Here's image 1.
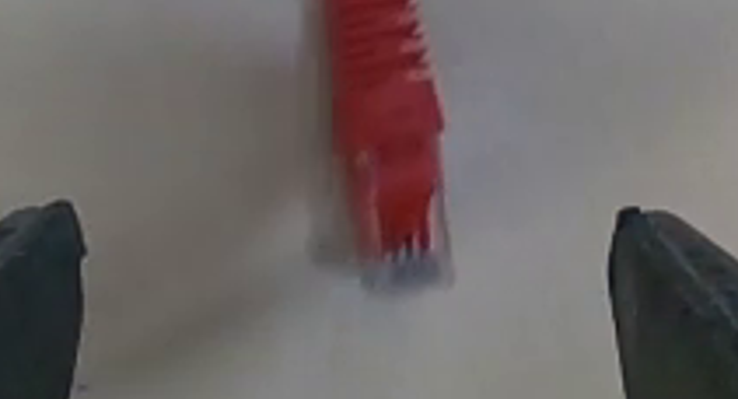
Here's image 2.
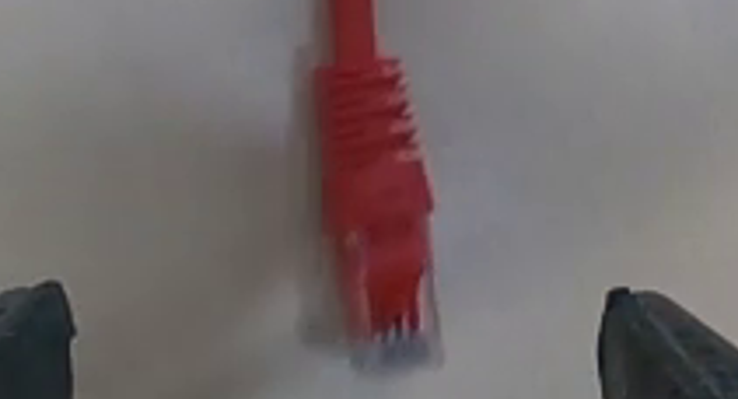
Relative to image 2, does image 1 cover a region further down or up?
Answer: down
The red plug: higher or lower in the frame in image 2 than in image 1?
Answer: lower
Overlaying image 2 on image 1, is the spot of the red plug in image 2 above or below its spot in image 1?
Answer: below
